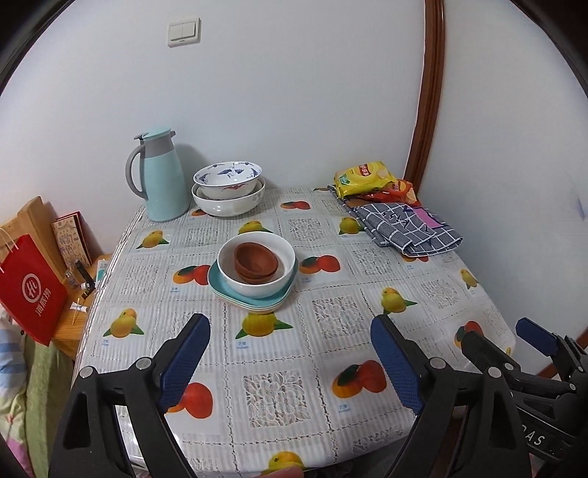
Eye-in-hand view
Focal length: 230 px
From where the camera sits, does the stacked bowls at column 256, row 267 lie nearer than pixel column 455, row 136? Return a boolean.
true

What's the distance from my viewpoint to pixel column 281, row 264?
~37.4 cm

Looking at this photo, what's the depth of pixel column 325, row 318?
~35.7 cm

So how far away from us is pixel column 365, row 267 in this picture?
~45.2 cm

